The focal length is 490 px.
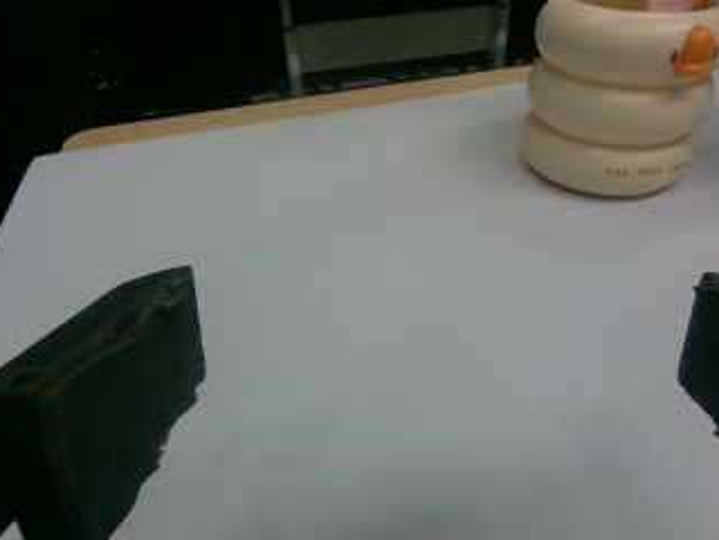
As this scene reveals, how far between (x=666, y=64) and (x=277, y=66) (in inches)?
62.74

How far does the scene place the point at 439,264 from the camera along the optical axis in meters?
0.24

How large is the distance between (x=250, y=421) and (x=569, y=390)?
0.389ft

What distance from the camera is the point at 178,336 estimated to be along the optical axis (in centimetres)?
8.2

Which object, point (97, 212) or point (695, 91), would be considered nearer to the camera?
point (695, 91)

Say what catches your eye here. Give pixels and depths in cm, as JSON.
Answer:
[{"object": "cream holder", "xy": [625, 102], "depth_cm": 23.9}]

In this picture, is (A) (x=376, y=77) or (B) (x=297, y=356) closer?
(B) (x=297, y=356)

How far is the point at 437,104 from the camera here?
1.320 feet

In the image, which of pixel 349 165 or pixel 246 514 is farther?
pixel 349 165

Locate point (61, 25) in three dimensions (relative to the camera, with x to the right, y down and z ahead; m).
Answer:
(-0.691, -0.569, 1.176)

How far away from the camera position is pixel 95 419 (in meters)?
0.06

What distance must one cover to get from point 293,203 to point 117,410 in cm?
23.2

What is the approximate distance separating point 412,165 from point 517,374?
0.18 metres

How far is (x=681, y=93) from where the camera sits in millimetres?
234

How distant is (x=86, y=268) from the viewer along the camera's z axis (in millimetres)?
253

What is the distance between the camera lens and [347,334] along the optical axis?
8.18 inches

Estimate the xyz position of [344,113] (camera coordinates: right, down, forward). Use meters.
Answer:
(-0.011, -0.126, 0.394)

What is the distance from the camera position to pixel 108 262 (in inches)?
10.10
